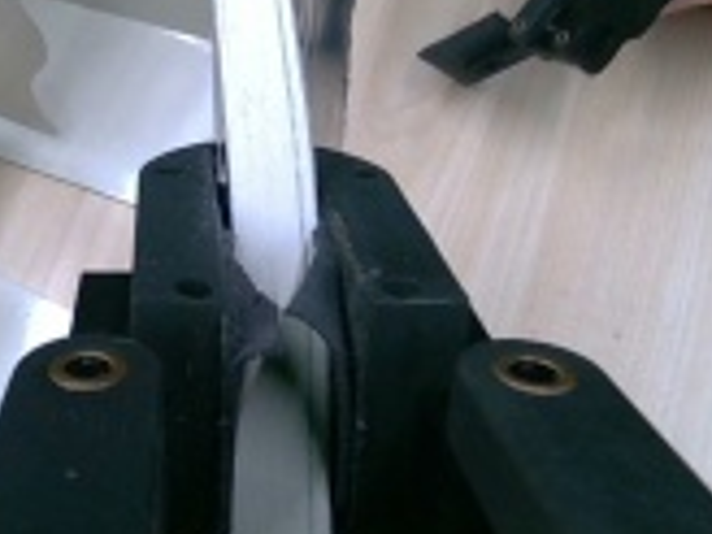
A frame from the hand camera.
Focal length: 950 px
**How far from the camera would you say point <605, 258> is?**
Around 14.3 in.

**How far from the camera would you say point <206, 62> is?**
Around 15.8 in.

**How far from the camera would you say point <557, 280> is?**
Around 14.2 in.

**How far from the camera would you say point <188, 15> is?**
Around 15.4 in.

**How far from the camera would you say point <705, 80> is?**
Around 15.3 in.

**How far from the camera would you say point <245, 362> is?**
Around 3.5 in.

